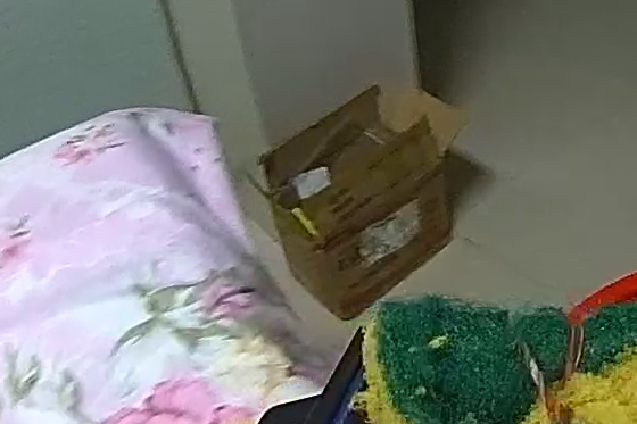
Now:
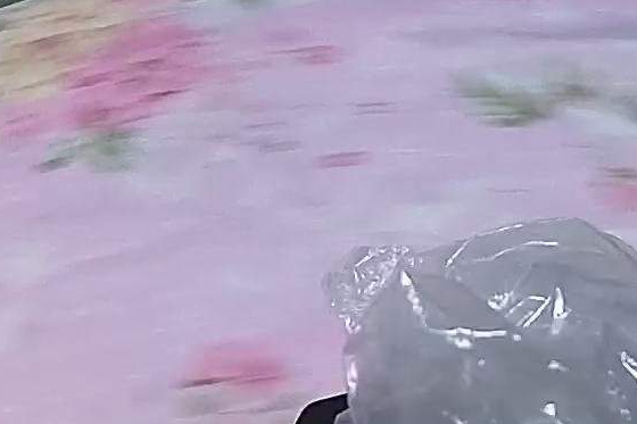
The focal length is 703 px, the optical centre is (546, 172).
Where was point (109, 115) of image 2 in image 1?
out of view
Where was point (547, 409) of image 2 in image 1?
out of view
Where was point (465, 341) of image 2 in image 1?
out of view
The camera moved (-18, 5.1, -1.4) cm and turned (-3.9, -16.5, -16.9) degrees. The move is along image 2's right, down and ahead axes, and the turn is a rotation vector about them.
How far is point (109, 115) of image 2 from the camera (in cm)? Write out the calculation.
Same point in image 1: out of view, so can't triangulate
Estimated depth ≈ 28.2 cm
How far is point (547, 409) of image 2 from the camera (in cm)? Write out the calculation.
Same point in image 1: out of view, so can't triangulate
Estimated depth ≈ 8.8 cm
